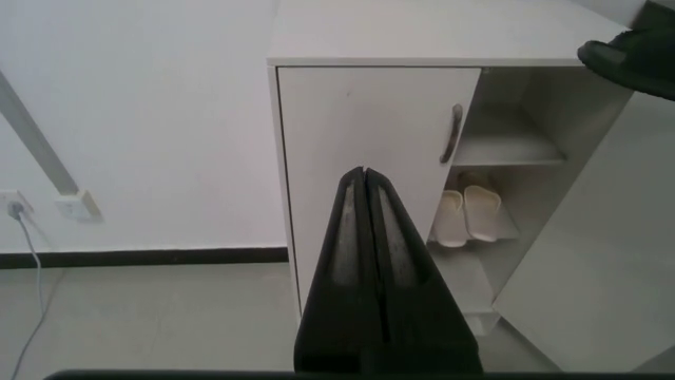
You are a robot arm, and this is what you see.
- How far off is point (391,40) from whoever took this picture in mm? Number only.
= 412
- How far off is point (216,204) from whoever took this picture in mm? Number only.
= 882
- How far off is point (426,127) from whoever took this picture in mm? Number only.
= 444
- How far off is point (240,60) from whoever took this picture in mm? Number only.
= 639
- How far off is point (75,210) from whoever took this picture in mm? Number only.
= 842
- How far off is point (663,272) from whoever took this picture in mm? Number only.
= 498
